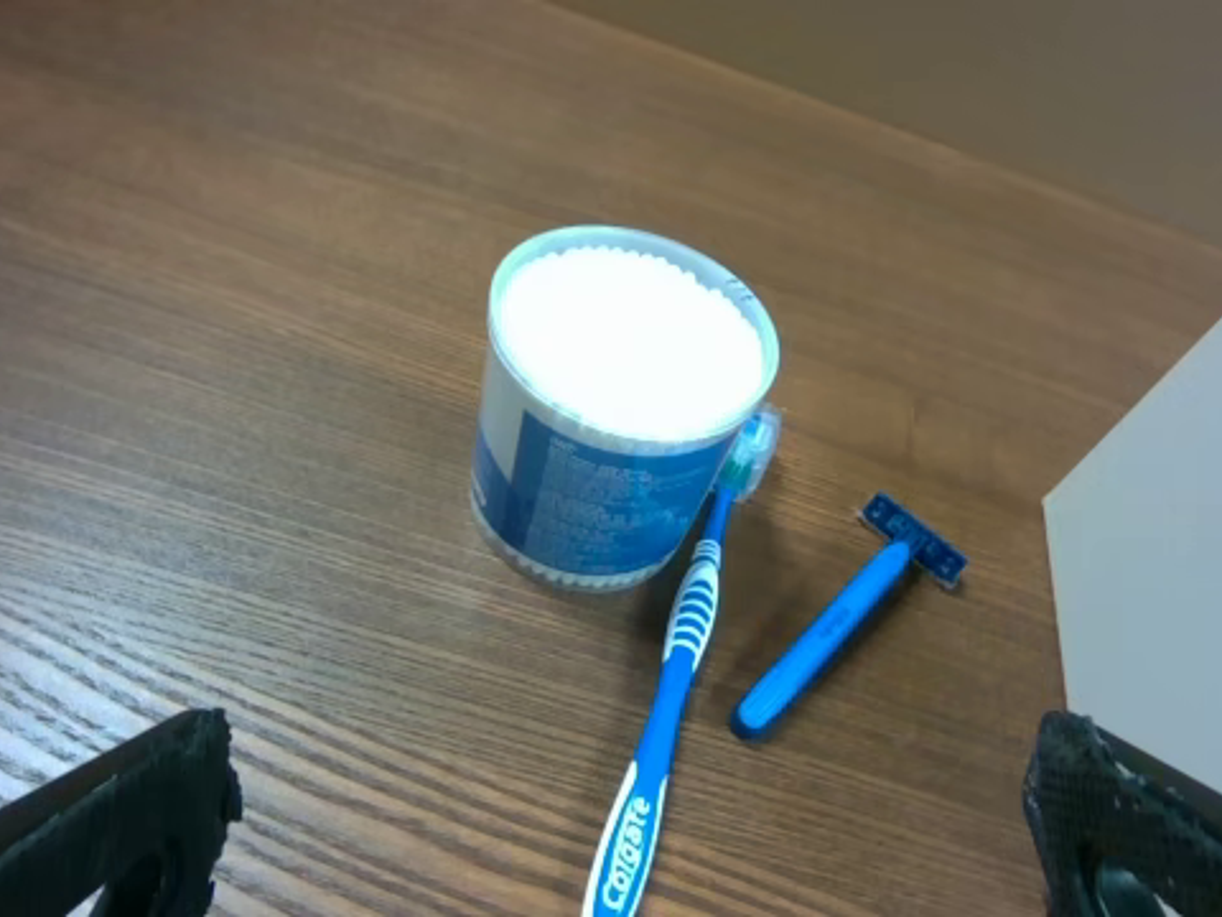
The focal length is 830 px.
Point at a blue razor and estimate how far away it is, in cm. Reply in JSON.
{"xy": [920, 548], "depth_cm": 29.8}
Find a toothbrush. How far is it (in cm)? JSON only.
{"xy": [625, 852], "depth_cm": 21.1}
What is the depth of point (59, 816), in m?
0.068
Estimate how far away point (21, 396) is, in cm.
26.0
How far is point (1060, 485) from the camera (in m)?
0.338
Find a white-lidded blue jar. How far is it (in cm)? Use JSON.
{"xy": [591, 487], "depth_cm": 22.3}
